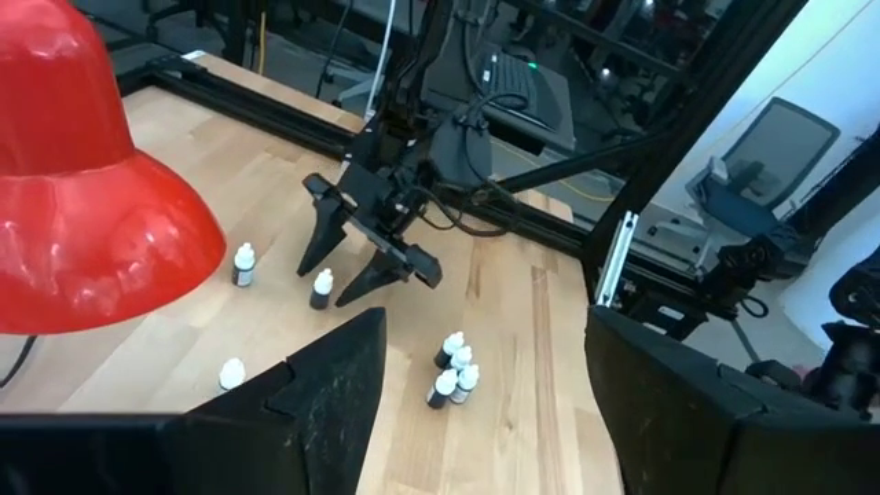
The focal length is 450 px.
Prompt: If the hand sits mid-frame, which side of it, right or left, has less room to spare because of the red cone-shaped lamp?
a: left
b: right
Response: a

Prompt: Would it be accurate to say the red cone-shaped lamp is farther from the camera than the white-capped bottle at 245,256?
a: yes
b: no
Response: b

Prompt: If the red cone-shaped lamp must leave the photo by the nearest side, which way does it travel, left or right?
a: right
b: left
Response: b

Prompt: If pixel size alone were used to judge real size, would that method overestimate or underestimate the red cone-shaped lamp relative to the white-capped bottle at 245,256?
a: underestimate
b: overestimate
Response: b

